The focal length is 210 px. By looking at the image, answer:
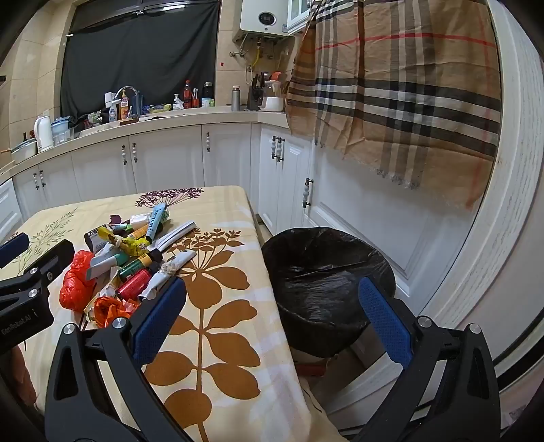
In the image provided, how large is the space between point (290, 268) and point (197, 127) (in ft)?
3.148

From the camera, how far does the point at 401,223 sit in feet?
1.368

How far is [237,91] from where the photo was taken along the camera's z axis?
1.389 m

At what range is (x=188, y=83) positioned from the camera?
4.377 feet

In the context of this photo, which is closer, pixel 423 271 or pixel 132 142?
pixel 423 271

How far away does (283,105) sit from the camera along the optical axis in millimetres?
1286

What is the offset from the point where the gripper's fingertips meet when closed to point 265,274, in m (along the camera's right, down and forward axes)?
(-0.012, 0.033, 0.130)

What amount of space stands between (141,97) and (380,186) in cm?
172.8

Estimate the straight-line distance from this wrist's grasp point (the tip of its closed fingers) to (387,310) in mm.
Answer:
72

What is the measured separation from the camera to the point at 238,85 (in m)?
1.398

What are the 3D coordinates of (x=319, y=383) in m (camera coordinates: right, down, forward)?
(0.163, 0.576, 0.553)

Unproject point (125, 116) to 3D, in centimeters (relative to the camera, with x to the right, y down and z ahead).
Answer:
(-117.9, -81.8, 122.2)

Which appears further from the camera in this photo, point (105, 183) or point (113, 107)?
point (113, 107)

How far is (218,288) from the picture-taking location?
234 millimetres

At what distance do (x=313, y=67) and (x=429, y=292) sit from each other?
0.710 m

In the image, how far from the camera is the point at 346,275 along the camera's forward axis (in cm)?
43.6

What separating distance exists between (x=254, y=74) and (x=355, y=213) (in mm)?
1492

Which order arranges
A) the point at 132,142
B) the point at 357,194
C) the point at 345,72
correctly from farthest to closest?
the point at 132,142, the point at 357,194, the point at 345,72

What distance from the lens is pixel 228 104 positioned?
148.9 centimetres

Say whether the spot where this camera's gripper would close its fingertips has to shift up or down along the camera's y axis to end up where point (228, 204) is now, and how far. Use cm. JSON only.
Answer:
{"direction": "up", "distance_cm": 6.5}

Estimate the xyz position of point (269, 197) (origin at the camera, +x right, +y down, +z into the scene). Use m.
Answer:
(-0.022, -0.124, 1.213)

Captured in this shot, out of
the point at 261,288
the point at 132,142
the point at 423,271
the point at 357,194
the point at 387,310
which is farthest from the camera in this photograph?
the point at 132,142

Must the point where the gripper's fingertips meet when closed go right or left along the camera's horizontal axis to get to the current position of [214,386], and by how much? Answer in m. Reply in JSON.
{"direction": "left", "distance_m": 0.051}

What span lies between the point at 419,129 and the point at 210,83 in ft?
5.430

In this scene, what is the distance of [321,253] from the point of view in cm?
49.9

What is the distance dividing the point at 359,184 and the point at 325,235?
0.176m

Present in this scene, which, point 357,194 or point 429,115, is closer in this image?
point 429,115
